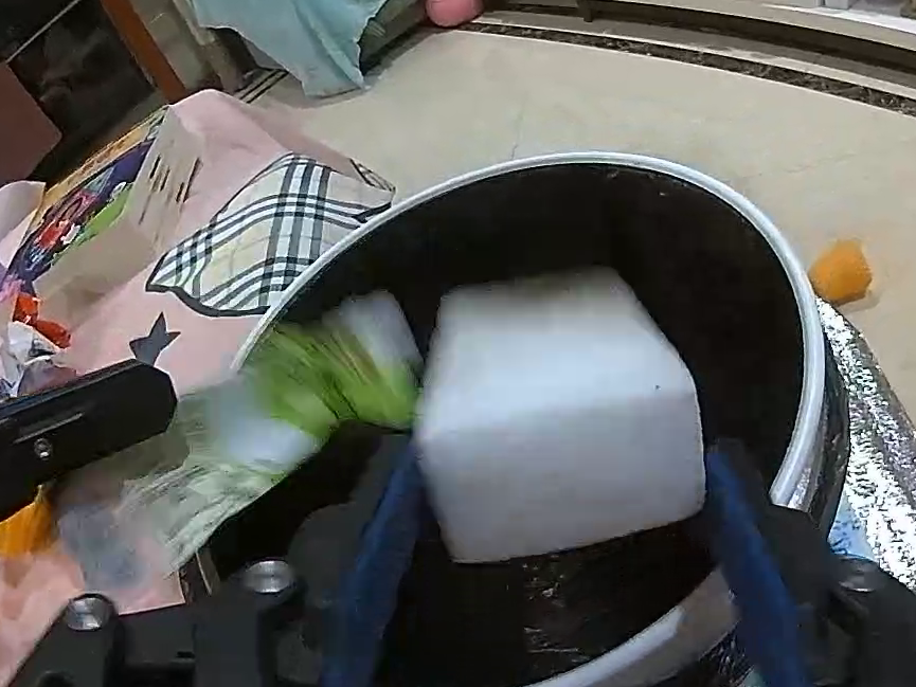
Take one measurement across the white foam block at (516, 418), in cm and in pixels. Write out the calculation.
True size ≈ 4.5 cm
Endpoints: (415, 435), (694, 389)
Size in the image = sqrt((694 - 415)^2 + (435 - 389)^2) = 283 px
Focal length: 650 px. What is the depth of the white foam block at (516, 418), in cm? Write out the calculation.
Distance from the camera = focal length * true size / size in the image = 650 * 4.5 / 283 = 10.3 cm
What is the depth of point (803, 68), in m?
1.13
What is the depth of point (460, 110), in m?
1.48
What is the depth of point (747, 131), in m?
1.07
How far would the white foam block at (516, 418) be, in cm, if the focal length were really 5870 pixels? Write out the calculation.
Distance from the camera = focal length * true size / size in the image = 5870 * 4.5 / 283 = 93.3 cm
